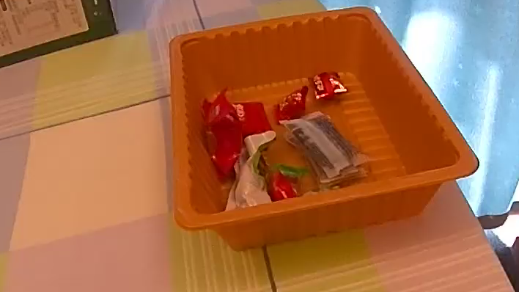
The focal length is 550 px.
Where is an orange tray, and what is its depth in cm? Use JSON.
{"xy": [391, 114], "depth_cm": 48.7}
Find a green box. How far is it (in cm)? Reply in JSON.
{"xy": [48, 2], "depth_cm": 65.2}
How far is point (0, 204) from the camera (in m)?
0.500
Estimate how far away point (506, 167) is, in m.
1.157
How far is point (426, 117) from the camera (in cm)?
42.0
